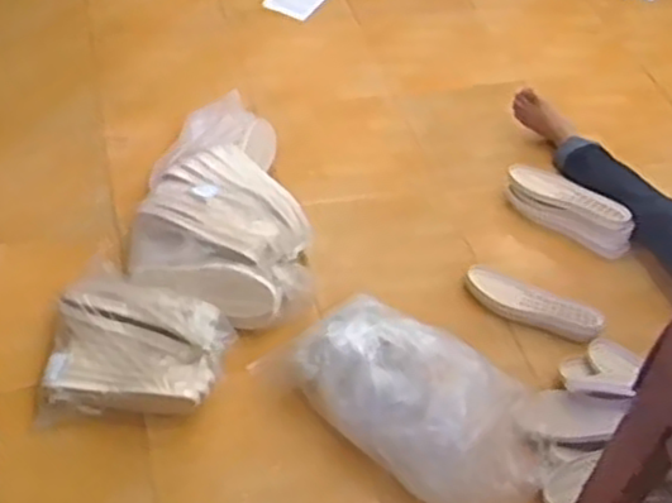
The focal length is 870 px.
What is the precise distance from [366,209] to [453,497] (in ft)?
2.378

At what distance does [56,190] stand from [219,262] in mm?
475

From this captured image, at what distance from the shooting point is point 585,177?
2.153 metres

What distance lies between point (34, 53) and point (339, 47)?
0.828 m

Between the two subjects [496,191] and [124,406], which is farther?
[496,191]

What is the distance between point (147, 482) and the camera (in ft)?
5.046

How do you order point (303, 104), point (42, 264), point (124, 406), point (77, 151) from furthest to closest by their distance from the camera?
point (303, 104) → point (77, 151) → point (42, 264) → point (124, 406)

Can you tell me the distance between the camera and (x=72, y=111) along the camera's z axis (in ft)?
6.723

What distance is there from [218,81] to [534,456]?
4.155 ft

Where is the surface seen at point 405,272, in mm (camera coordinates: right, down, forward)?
(152, 46, 1899)

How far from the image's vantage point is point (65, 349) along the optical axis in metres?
1.581

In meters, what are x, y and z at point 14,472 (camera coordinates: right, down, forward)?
(-0.581, 0.399, 1.555)

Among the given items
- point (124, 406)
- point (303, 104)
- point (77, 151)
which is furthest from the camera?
point (303, 104)

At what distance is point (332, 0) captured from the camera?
8.512 feet

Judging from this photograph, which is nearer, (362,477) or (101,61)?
(362,477)

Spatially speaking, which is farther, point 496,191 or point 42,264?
point 496,191

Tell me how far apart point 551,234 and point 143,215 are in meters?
0.964

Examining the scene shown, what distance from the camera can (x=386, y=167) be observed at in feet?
6.977

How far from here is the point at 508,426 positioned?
1.554 m

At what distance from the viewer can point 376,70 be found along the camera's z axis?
2.374 meters

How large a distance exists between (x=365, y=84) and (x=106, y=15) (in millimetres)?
703

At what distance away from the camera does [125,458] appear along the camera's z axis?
1.556 m

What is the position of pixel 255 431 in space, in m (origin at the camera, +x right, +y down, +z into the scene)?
(-0.148, 0.331, 1.585)
